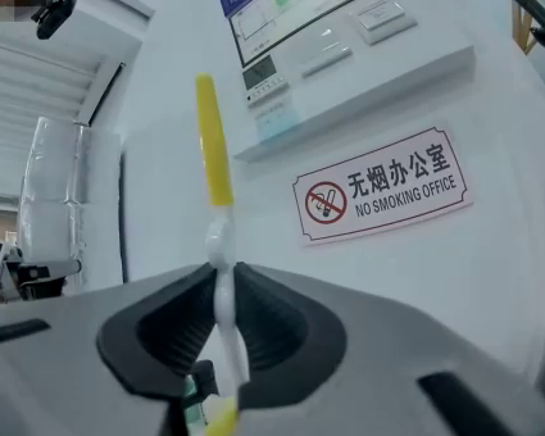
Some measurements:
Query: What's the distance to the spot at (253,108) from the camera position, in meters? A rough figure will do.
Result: 0.31 meters
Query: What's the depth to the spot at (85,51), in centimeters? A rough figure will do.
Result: 65 centimeters
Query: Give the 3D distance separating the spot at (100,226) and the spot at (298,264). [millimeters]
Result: 684 millimeters
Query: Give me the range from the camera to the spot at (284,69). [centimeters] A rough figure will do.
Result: 27 centimeters
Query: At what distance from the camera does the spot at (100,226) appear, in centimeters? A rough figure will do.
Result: 54 centimeters
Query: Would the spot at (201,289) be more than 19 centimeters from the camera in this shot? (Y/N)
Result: N
